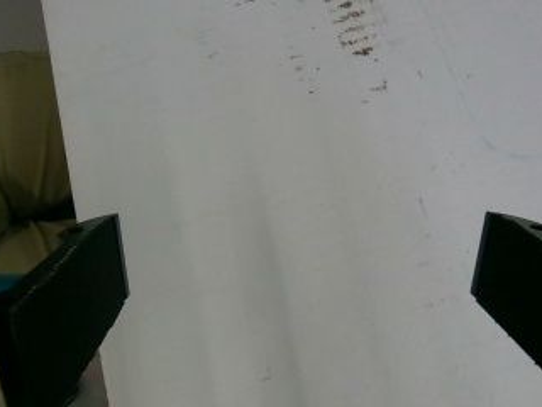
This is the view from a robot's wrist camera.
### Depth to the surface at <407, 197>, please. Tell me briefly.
The surface at <407, 197> is at a depth of 26.6 centimeters.

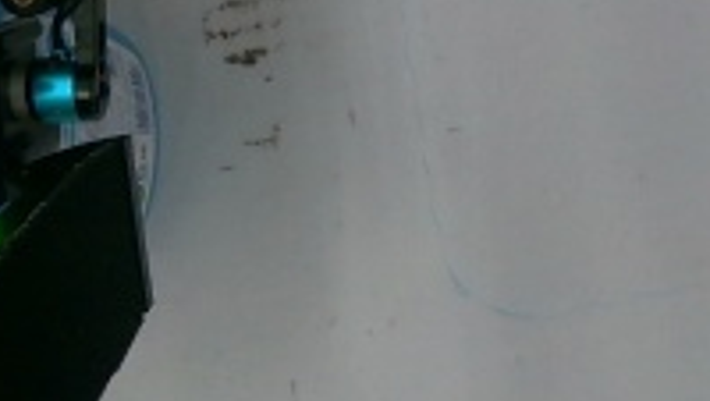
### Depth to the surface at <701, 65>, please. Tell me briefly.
The surface at <701, 65> is at a depth of 29.3 centimeters.

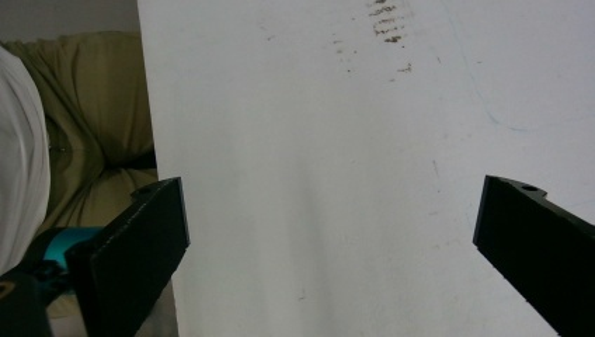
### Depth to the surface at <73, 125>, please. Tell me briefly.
The surface at <73, 125> is at a depth of 37.9 centimeters.

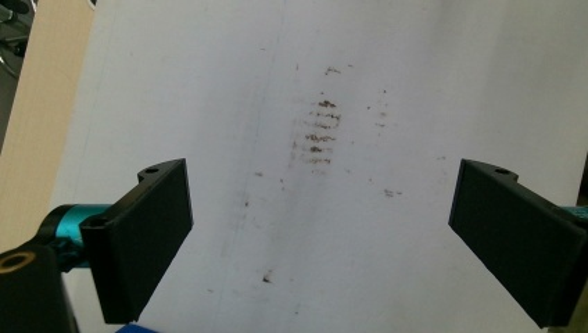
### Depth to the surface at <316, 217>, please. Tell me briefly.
The surface at <316, 217> is at a depth of 29.1 centimeters.

